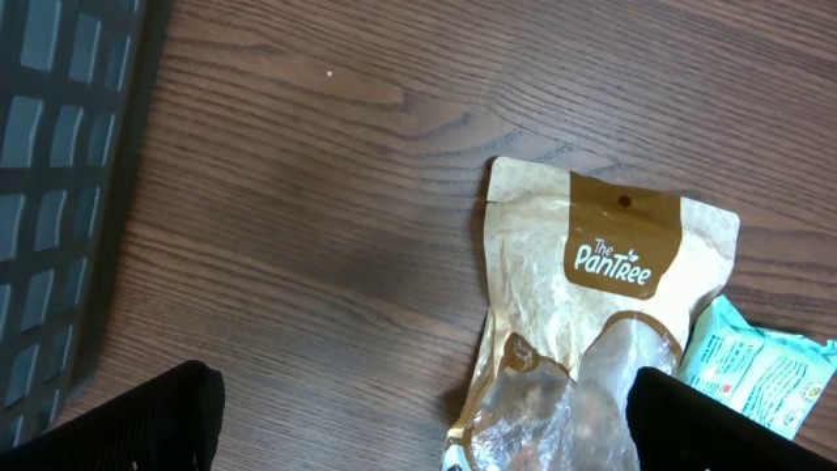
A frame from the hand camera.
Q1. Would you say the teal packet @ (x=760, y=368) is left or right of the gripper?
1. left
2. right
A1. 2

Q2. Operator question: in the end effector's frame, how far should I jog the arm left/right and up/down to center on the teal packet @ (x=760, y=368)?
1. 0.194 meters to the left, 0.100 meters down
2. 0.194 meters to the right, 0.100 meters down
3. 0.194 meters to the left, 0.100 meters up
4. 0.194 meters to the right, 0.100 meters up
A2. 2

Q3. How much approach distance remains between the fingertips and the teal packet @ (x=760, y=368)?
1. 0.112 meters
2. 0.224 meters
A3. 1

